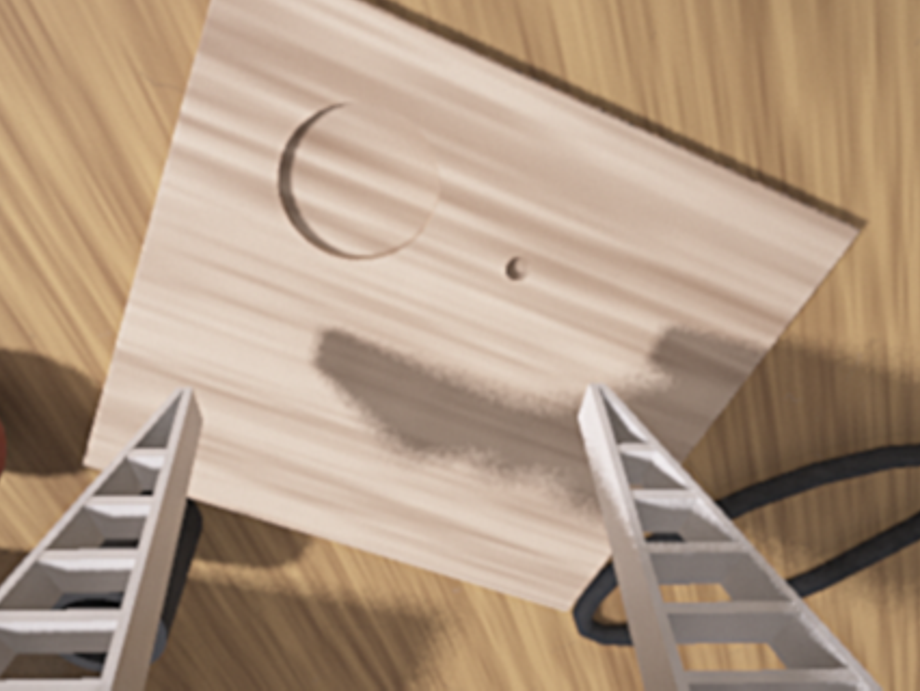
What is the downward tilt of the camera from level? 60°
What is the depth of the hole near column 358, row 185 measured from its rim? 3mm
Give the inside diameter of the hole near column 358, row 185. 36mm
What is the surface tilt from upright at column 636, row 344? 90°
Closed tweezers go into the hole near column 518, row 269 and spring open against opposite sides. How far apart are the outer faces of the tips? 6mm
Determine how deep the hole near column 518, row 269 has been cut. 4mm
